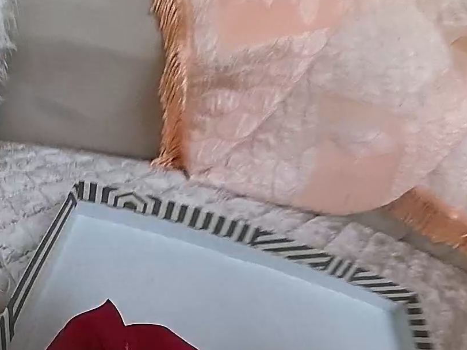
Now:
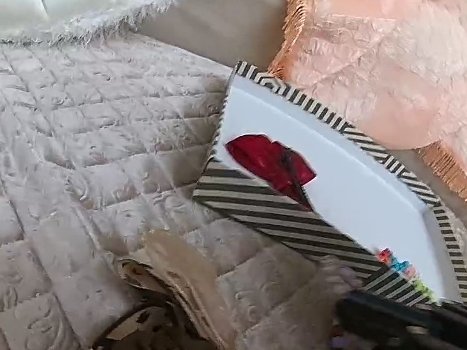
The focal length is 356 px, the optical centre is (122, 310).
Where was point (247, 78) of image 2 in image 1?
[97, 203]
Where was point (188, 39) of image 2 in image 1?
[56, 134]
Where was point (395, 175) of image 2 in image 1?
[345, 279]
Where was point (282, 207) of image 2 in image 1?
out of view
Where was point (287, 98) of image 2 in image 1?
[160, 217]
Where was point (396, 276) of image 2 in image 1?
out of view
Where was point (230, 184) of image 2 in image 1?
out of view
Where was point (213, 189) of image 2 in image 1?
out of view
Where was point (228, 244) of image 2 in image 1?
out of view
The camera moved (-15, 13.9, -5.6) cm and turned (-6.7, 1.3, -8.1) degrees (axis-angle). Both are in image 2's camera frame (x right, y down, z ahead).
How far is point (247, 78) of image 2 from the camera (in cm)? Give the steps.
Same point in image 1: (97, 203)
Lens distortion: too large to triangulate
Depth ≈ 31.6 cm
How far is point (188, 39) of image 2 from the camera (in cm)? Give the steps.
Same point in image 1: (56, 134)
Lens distortion: too large to triangulate
Depth ≈ 40.6 cm
